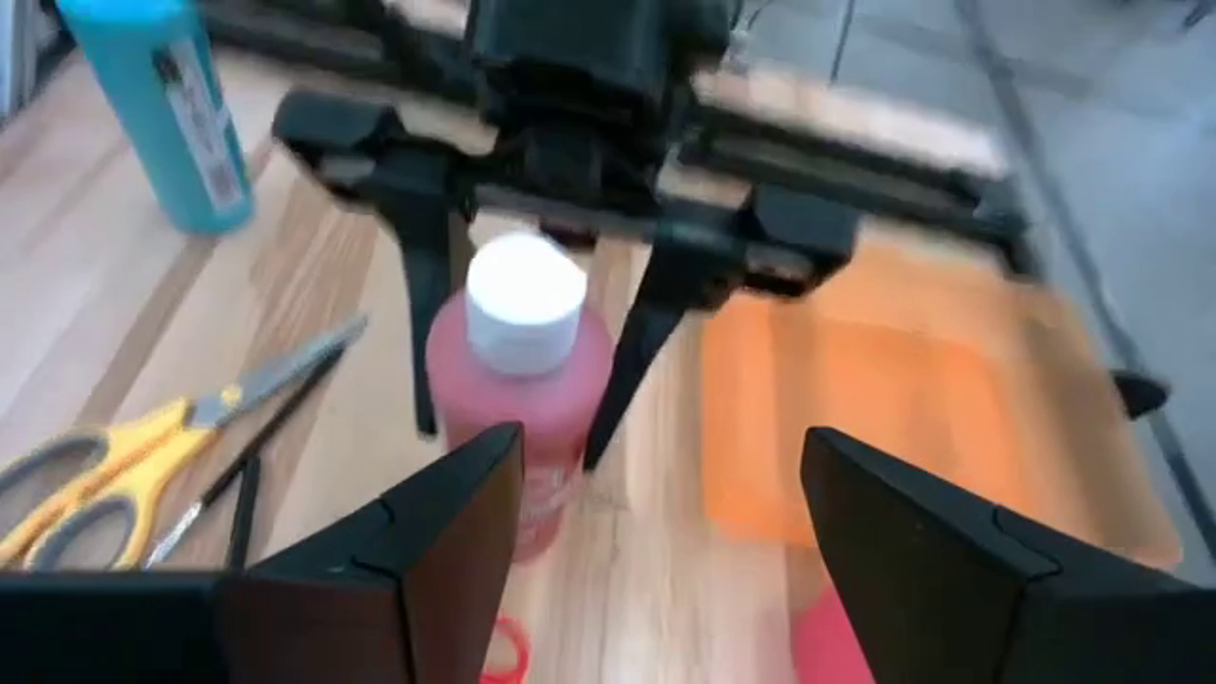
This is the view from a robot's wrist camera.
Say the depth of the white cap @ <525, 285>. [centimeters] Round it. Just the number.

13

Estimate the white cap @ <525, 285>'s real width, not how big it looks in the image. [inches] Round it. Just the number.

1

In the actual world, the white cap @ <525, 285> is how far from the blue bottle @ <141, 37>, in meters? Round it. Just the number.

0.26

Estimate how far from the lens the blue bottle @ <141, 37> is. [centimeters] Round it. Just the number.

27

